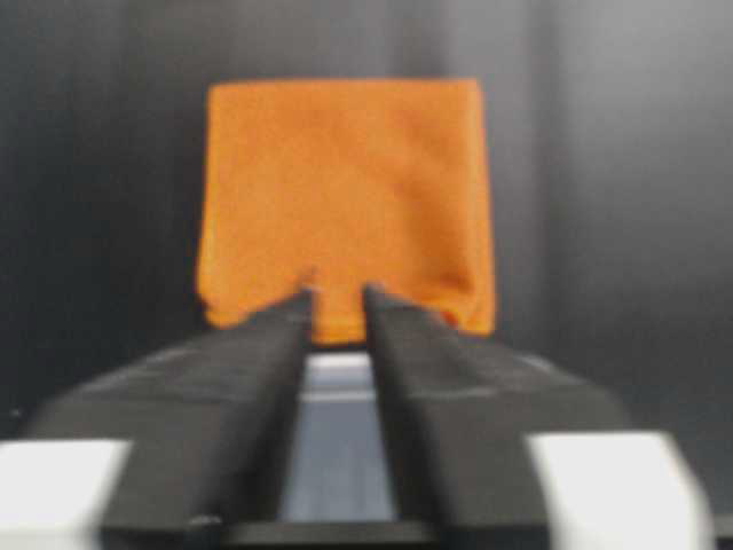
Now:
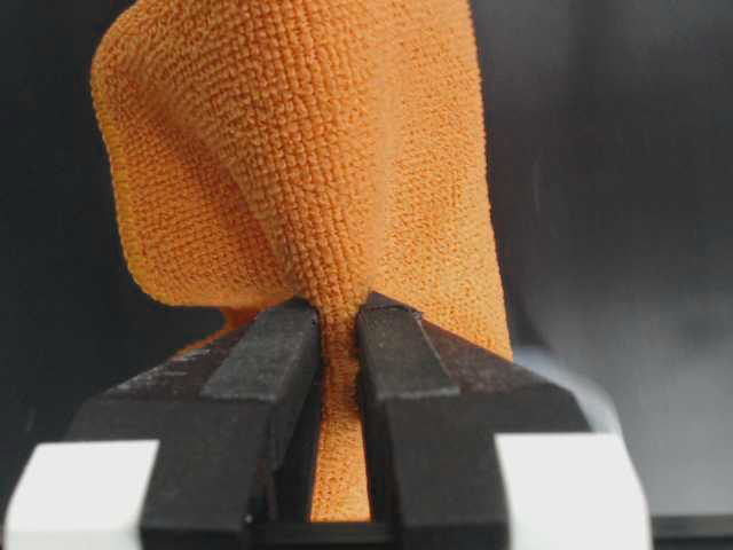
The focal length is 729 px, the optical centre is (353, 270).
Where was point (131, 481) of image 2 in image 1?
on the gripper
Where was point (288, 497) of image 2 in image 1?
on the gripper
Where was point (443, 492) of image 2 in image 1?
on the gripper
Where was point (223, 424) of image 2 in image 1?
on the gripper
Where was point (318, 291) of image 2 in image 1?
moved
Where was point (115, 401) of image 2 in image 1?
on the gripper
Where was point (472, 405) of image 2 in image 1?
on the gripper
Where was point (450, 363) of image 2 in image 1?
on the gripper
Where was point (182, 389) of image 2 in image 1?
on the gripper
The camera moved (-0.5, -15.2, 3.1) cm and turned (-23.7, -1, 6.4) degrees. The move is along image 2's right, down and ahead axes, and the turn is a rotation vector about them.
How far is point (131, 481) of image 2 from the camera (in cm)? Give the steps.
Same point in image 1: it moves with the camera, so can't triangulate
Depth ≈ 8.2 cm
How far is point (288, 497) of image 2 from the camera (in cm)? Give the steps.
Same point in image 1: it moves with the camera, so can't triangulate
Depth ≈ 12.0 cm
